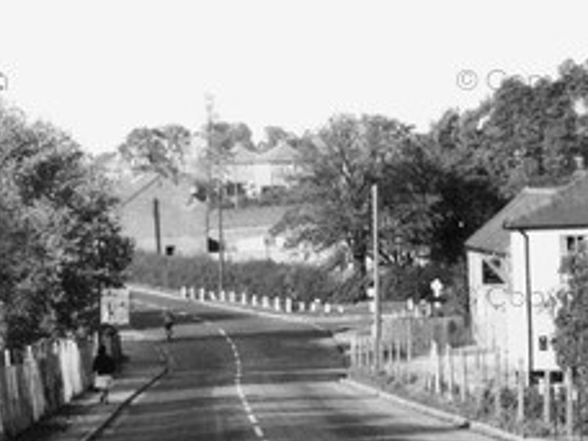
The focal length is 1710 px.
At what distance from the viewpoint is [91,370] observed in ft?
248

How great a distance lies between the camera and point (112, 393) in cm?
6776

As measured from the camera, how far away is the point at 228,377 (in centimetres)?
7854

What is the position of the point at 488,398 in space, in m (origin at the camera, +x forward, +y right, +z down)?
(47.39, 5.39, 4.93)

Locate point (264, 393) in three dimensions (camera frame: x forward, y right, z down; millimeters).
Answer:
(63522, -1104, 6424)

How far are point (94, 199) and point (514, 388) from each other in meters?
26.5

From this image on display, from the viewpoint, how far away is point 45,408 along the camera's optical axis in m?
50.9

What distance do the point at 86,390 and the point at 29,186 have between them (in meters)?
11.2

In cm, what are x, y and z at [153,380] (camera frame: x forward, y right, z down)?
(7738, -637, 724)

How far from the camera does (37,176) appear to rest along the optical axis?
208 ft

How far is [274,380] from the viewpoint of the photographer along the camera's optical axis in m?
74.8

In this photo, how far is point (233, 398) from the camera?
60.1m

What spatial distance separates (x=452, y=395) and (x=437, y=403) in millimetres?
1332

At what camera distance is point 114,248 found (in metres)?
74.9

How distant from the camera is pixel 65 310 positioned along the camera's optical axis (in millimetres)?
66009
